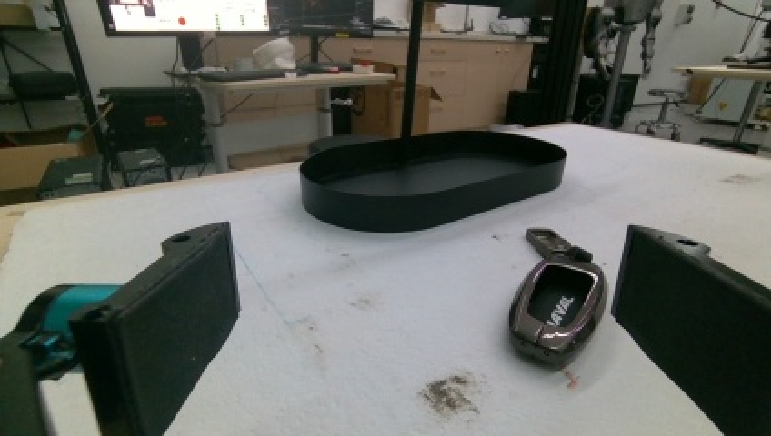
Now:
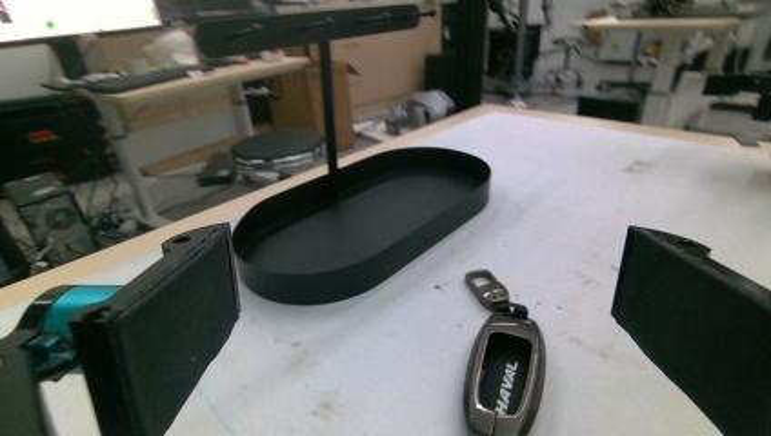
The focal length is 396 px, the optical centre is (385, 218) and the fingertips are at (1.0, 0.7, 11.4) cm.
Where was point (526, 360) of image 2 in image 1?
[584, 295]
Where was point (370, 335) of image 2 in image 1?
[419, 260]
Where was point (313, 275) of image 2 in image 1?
[372, 198]
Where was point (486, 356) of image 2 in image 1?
[539, 283]
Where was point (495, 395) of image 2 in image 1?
[546, 315]
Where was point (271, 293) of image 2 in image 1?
[329, 215]
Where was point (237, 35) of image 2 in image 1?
out of view
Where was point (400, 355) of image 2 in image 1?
[448, 278]
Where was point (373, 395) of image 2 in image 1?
[414, 302]
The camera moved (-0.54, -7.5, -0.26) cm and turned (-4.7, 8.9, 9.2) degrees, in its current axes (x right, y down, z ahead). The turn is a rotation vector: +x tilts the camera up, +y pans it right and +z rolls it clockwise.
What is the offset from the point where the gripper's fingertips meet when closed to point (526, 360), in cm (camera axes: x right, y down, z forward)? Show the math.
In image 1: (584, 295)
Lens distortion: small
Without the rotation = (584, 295) rotated by (4.7, -8.9, -9.2) degrees = (517, 232)
Parallax in y = 232 - 360 = -128 px
Pixels from centre = 232 - 218 = 14 px
Depth = (focal length × move down - pixels from centre × move ahead) / parallax = (396 × (-7.5) - 14 × (-0.26)) / (-128) = (-2970 - (-3.64)) / (-128) = -2966.36 / (-128) = 23.2 cm
Right of the camera = (x - centre x) × depth / focal length = (526 - 385) × 23.2 / 396 = 8.3 cm
Down from the camera = (y - centre y) × depth / focal length = (360 - 218) × 23.2 / 396 = 8.3 cm
Offset = (right, down, depth) - fingertips = (8.3, 8.3, 23.2) - (1.0, 0.7, 11.4) = (7.3, 7.6, 11.8) cm
Is that point where the fingertips would close? no
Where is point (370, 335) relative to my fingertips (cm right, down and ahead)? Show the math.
In image 1: (419, 260)
Lens distortion: small
Without the rotation = (419, 260) rotated by (4.7, -8.9, -9.2) degrees = (361, 226)
Parallax in y = 226 - 335 = -109 px
Pixels from centre = 226 - 218 = 8 px
Depth = (focal length × move down - pixels from centre × move ahead) / parallax = (396 × (-7.5) - 8 × (-0.26)) / (-109) = (-2970 - (-2.08)) / (-109) = -2967.92 / (-109) = 27.2 cm
Right of the camera = (x - centre x) × depth / focal length = (370 - 385) × 27.2 / 396 = -1.0 cm
Down from the camera = (y - centre y) × depth / focal length = (335 - 218) × 27.2 / 396 = 8.0 cm
Offset = (right, down, depth) - fingertips = (-1.0, 8.0, 27.2) - (1.0, 0.7, 11.4) = (-2.0, 7.3, 15.8) cm
Is that point where the fingertips would close? no
